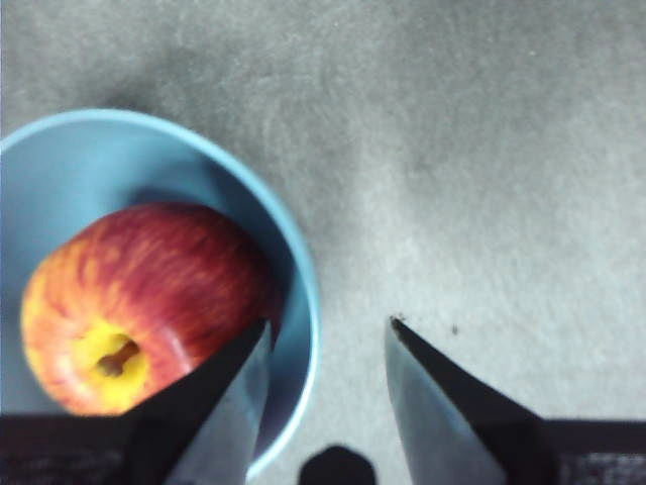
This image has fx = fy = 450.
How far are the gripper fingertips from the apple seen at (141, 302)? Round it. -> 0.05 metres.
